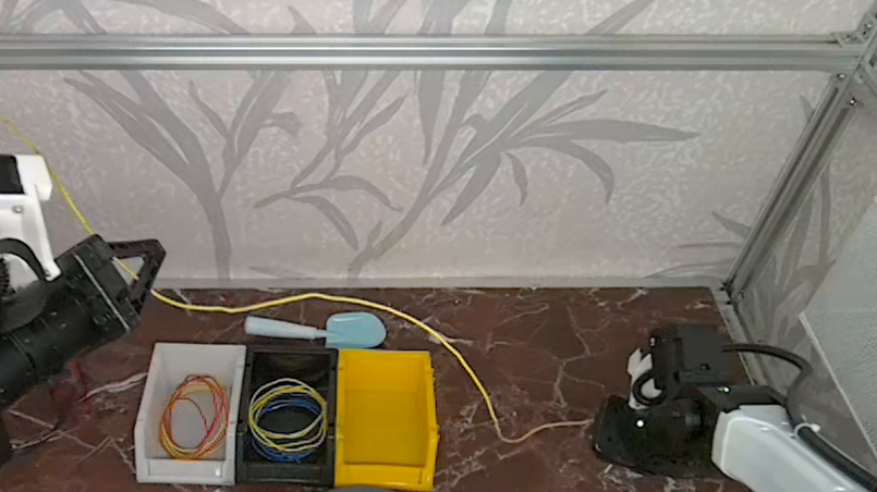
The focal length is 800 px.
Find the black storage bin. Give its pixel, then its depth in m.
(306, 363), 1.081 m
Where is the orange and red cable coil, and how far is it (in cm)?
(193, 422), 101.3 cm
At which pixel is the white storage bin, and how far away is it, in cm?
(190, 416), 103.9 cm
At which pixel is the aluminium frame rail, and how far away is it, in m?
(821, 56), 0.967 m
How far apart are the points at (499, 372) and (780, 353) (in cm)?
39.3
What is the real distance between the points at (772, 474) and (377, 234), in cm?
71.9
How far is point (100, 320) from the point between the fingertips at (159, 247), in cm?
10.3
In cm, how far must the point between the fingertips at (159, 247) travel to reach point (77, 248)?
10.8
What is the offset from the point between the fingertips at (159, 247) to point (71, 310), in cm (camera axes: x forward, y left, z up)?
-9.2, 4.0, -5.4
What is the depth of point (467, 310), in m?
1.218
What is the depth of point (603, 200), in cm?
117.9
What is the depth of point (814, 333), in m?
0.911
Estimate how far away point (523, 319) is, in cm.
120.5
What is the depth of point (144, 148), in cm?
109.8
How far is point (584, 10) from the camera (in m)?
0.957
